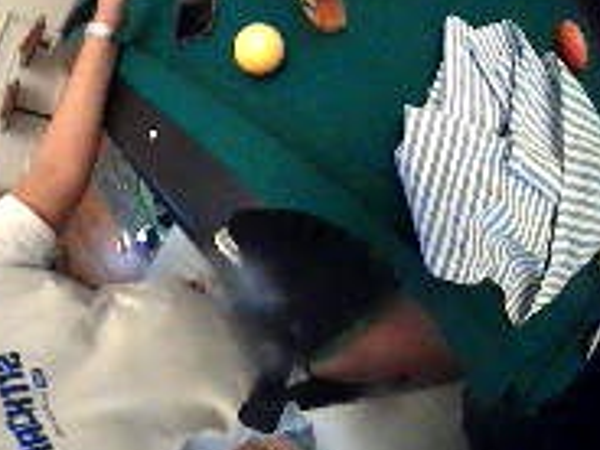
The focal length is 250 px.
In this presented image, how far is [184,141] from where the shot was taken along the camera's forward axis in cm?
28.9

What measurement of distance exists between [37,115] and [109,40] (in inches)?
78.39

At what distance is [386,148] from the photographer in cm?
25.0

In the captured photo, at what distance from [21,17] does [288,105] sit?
2529 millimetres

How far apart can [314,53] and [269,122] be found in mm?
100

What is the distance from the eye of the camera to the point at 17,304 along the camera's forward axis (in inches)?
6.15

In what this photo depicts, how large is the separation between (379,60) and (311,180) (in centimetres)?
15.9

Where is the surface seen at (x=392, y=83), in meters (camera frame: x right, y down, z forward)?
(0.108, -0.141, 0.246)

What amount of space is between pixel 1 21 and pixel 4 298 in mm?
2448

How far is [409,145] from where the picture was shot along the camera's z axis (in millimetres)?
208

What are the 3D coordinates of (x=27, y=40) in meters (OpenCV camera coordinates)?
(-1.847, -1.291, 0.737)

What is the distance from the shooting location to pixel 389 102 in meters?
0.25

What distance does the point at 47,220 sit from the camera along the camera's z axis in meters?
0.23

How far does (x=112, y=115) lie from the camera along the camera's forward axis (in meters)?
0.32

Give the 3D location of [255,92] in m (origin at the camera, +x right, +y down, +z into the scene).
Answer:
(-0.046, -0.160, 0.279)

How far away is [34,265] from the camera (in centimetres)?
21.4

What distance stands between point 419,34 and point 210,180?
29.9 cm

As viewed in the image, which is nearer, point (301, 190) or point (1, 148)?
point (301, 190)

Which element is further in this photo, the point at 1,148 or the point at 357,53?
the point at 1,148

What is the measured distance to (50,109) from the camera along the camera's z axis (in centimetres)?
123.6
